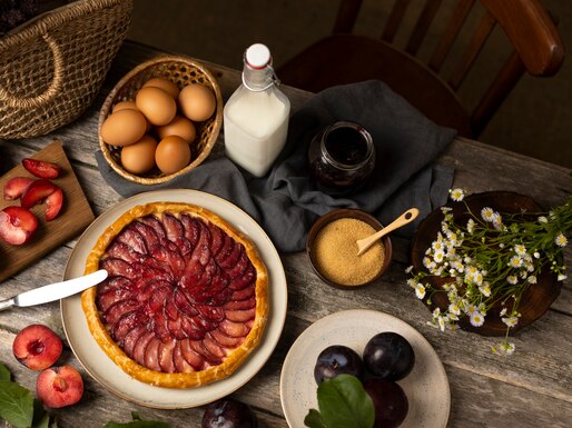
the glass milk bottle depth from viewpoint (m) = 1.19
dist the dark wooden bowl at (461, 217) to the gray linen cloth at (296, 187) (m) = 0.21
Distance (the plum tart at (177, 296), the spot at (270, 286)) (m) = 0.11
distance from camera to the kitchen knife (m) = 1.20
